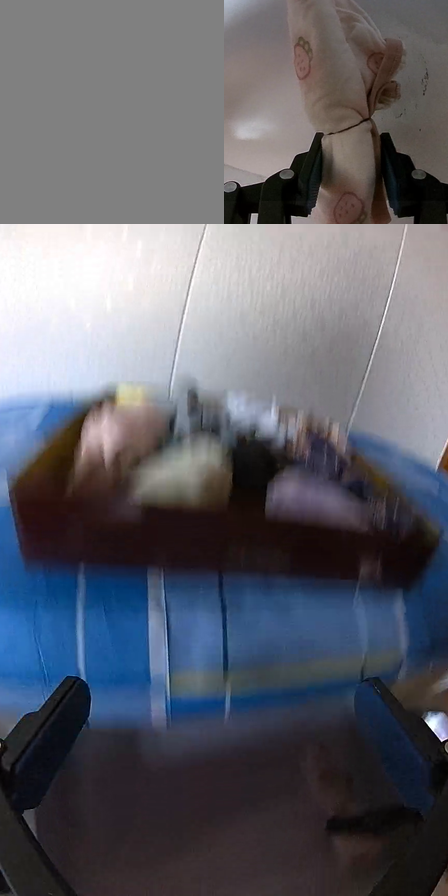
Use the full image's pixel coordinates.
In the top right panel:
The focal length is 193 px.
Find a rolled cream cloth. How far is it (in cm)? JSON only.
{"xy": [322, 56], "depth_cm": 8.4}
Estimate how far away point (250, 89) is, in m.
0.179
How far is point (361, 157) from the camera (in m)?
0.083
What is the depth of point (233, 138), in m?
0.208
